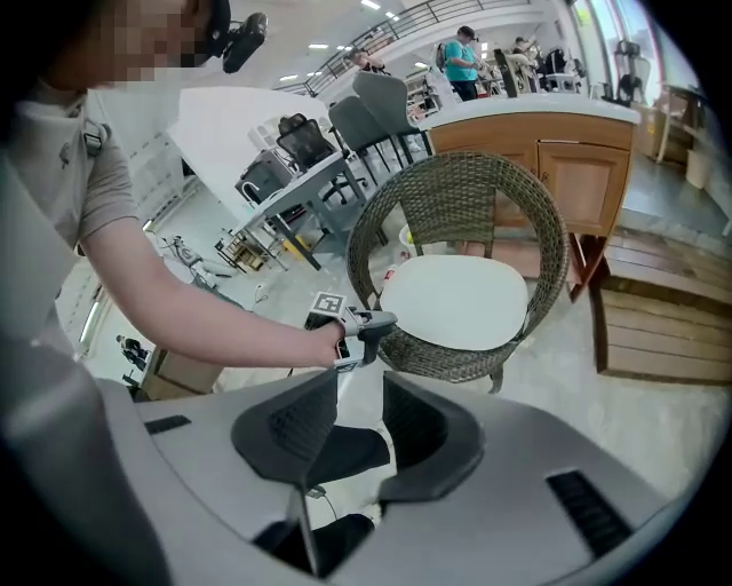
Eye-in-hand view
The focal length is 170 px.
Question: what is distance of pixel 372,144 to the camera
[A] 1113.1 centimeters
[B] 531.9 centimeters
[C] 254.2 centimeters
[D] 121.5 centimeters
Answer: D

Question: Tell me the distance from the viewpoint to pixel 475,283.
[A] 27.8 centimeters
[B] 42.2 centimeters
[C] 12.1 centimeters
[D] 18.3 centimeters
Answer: B

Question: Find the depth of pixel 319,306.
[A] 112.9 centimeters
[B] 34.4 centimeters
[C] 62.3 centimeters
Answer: B

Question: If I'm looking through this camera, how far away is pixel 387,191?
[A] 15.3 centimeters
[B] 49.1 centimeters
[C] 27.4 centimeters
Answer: B

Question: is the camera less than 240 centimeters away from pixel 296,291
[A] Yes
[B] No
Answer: A

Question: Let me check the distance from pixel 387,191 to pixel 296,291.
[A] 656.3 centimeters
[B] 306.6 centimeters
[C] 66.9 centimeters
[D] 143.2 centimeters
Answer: D

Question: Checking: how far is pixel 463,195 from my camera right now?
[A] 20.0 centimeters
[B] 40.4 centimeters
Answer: B

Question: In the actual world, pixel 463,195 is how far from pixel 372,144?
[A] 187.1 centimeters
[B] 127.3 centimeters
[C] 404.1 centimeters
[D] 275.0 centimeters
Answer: B

